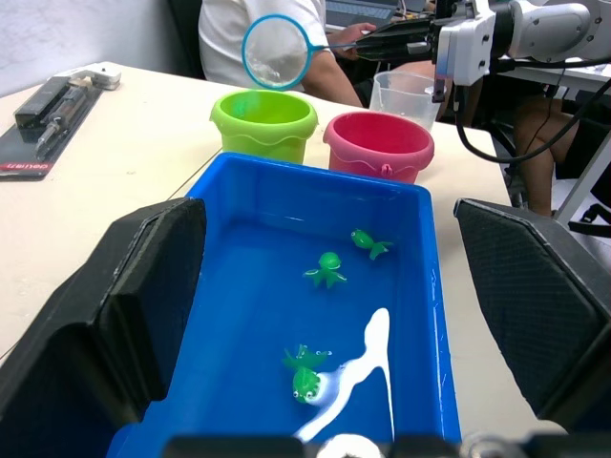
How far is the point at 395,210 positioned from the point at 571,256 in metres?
0.267

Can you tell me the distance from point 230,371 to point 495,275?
0.203 metres

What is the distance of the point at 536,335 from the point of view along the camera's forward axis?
0.220 ft

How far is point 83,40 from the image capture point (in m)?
0.731

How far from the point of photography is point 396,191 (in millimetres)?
320

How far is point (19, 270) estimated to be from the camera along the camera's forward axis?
0.321m

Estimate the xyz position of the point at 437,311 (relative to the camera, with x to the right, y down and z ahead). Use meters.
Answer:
(0.076, 0.049, 0.216)

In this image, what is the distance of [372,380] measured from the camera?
24.6 centimetres

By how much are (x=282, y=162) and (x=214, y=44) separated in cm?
66.5

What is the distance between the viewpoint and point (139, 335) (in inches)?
2.45

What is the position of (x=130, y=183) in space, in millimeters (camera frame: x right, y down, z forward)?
(-206, -50, 438)

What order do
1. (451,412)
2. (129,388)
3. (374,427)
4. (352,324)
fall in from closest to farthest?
(129,388) < (451,412) < (374,427) < (352,324)

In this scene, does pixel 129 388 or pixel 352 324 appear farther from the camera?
pixel 352 324

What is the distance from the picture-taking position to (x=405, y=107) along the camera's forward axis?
0.436 metres

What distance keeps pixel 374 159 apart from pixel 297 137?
87mm

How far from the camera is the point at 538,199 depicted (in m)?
1.348

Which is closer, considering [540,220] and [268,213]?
[540,220]

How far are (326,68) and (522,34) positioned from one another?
589mm

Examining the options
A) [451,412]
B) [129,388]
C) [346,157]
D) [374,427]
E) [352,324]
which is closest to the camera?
[129,388]

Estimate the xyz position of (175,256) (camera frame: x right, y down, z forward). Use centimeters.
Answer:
(-2.5, 0.6, 7.2)

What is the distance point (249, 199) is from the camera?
353 mm

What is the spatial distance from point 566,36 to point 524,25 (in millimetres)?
38

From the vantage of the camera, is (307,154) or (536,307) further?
(307,154)
